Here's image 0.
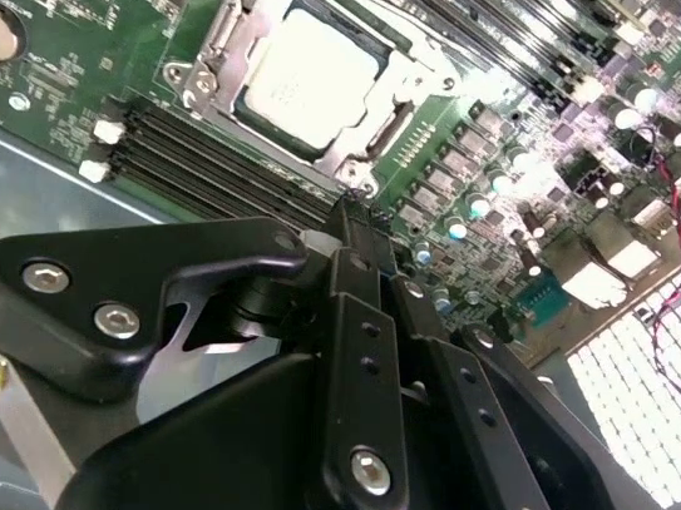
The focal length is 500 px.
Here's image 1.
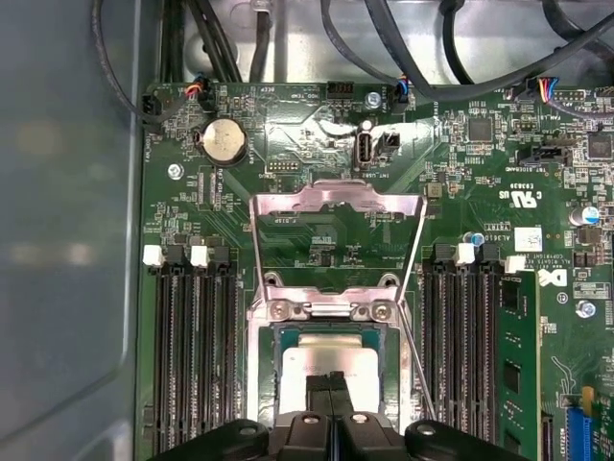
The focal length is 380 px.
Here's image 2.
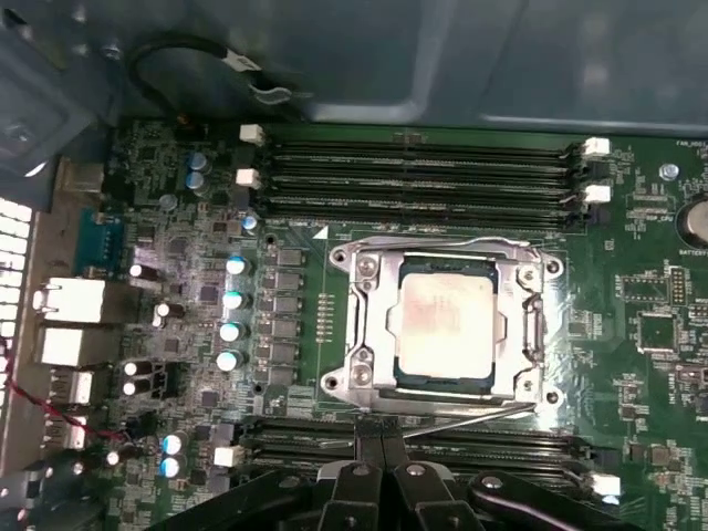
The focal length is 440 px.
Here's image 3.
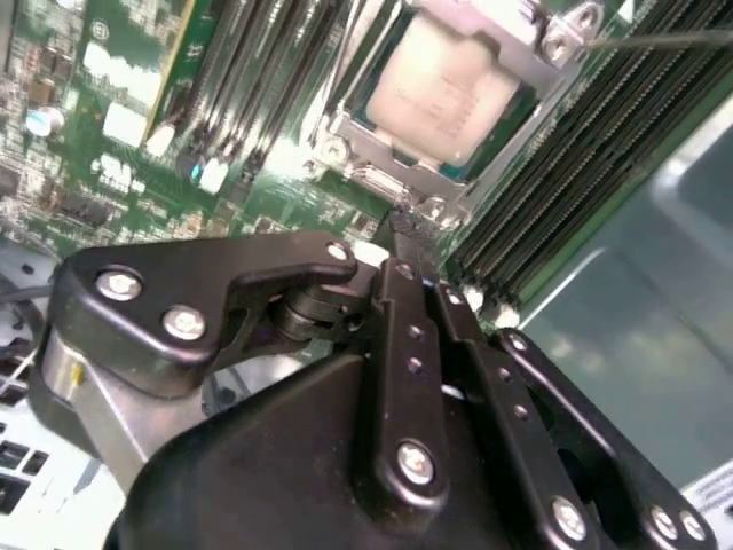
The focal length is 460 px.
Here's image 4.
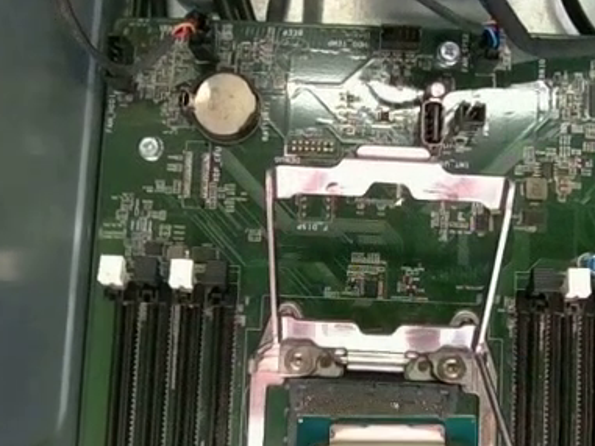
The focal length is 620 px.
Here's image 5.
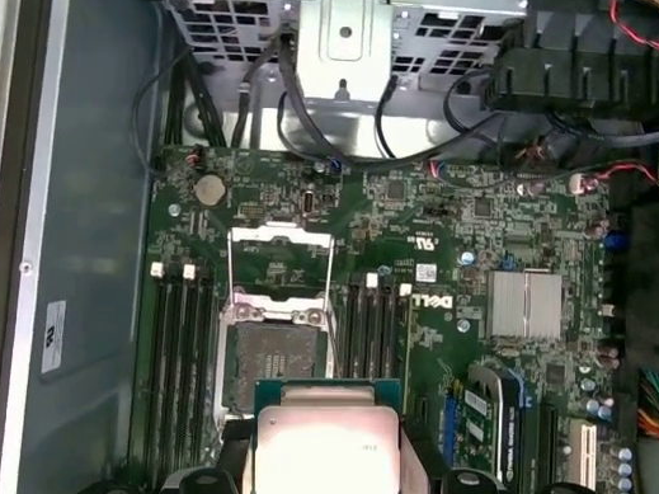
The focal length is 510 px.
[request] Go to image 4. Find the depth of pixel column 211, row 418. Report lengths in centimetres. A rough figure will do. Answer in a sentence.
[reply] Relative to the camera, pixel column 211, row 418 sits at a depth of 19cm.
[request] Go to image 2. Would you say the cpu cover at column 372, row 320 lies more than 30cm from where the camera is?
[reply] no
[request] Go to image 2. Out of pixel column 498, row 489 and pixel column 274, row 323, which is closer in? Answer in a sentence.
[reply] In the comparison between pixel column 498, row 489 and pixel column 274, row 323, the closer to the camera is pixel column 498, row 489.
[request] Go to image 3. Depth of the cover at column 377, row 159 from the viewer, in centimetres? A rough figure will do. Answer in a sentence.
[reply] The distance from the camera to the cover at column 377, row 159 is 17cm.
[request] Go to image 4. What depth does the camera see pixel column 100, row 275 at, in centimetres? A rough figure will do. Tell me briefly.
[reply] The camera depth at pixel column 100, row 275 is 18cm.
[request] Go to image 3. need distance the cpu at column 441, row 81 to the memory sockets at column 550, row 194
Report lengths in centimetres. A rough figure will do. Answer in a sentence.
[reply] In the real scene, the cpu at column 441, row 81 and the memory sockets at column 550, row 194 are separated by 7cm, point to point.
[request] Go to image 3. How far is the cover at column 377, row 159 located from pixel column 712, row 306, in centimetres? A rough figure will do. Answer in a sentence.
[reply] The segment joining the cover at column 377, row 159 and pixel column 712, row 306 has a length of 12cm.
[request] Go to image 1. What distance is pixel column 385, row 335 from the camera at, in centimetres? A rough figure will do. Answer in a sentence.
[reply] The z-distance from the camera to pixel column 385, row 335 is 17cm.
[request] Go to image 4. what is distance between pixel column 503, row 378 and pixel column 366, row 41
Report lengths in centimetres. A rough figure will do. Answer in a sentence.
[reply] Measured point to point, pixel column 503, row 378 and pixel column 366, row 41 are 12cm apart.
